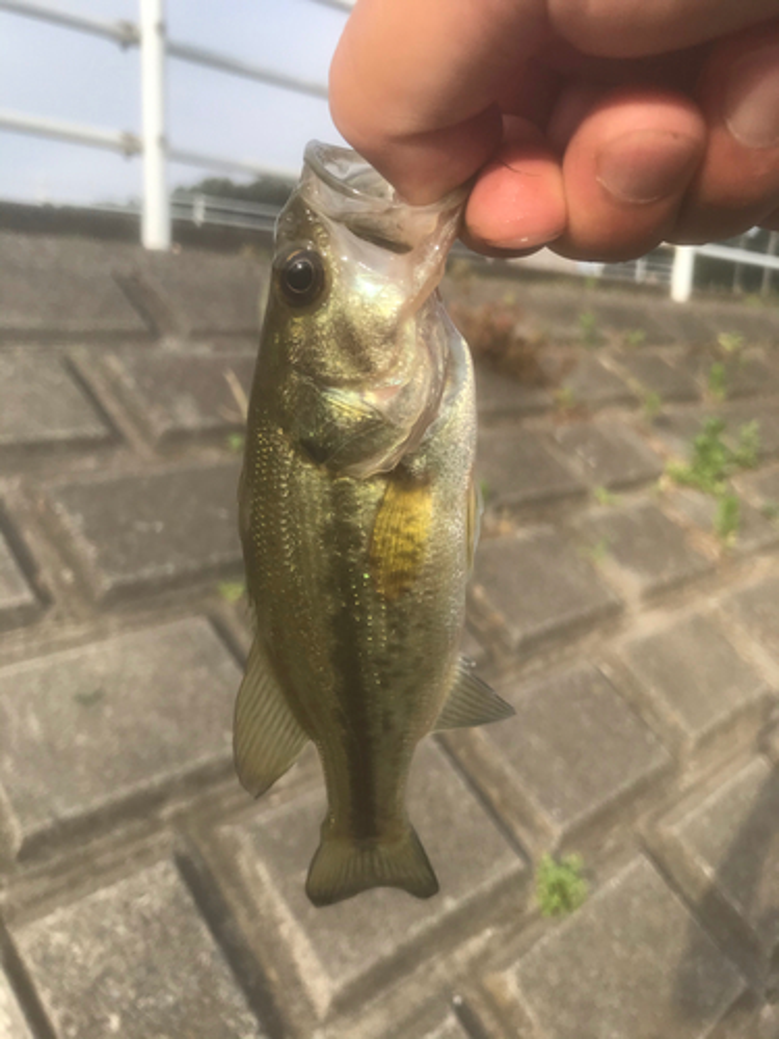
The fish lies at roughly 0.170 m from the camera.
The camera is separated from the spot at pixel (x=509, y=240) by 0.157 m.
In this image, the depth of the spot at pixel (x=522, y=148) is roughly 0.164 m.
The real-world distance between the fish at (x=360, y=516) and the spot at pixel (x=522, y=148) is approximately 0.066 m.
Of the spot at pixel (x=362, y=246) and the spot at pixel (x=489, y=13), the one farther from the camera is the spot at pixel (x=362, y=246).
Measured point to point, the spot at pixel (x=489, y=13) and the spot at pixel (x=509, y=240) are 0.033 m apart.
